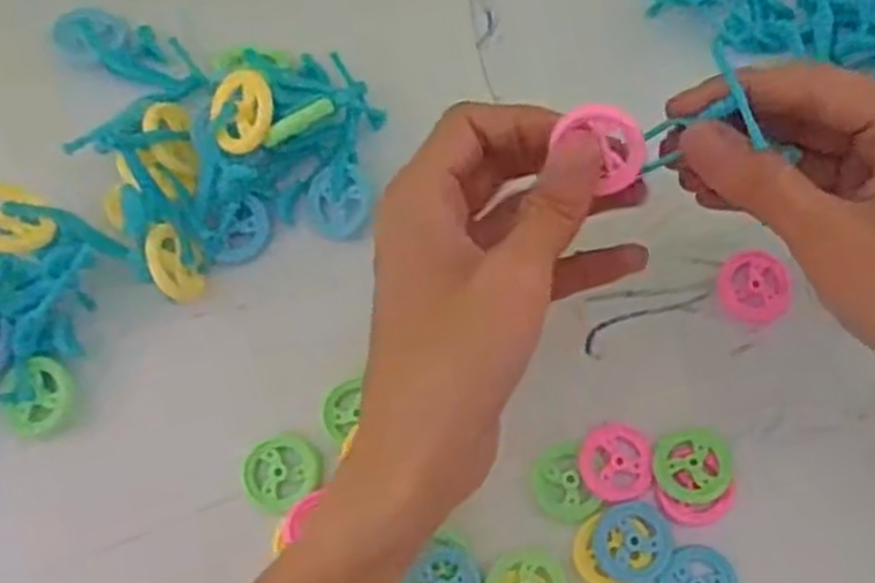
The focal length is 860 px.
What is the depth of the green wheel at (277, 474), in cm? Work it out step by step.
Opposite edges: (247, 499), (318, 446)
True span ≈ 3.3 cm
Span in the image = √((318 - 247)² + (499 - 446)²) = 89 px
Distance = focal length · true span / span in the image = 860 · 3.3 / 89 = 31.9 cm
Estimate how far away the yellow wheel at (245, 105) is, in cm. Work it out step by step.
Opposite edges: (241, 68), (241, 156)
True span ≈ 3.2 cm
Span in the image = 156 - 68 = 88 px
Distance = focal length · true span / span in the image = 860 · 3.2 / 88 = 31.3 cm
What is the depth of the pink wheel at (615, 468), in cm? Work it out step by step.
Opposite edges: (612, 422), (612, 504)
True span ≈ 3.1 cm
Span in the image = 504 - 422 = 82 px
Distance = focal length · true span / span in the image = 860 · 3.1 / 82 = 32.5 cm
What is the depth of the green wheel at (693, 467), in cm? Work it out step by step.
Opposite edges: (652, 468), (733, 468)
True span ≈ 3.1 cm
Span in the image = 733 - 652 = 81 px
Distance = focal length · true span / span in the image = 860 · 3.1 / 81 = 32.9 cm
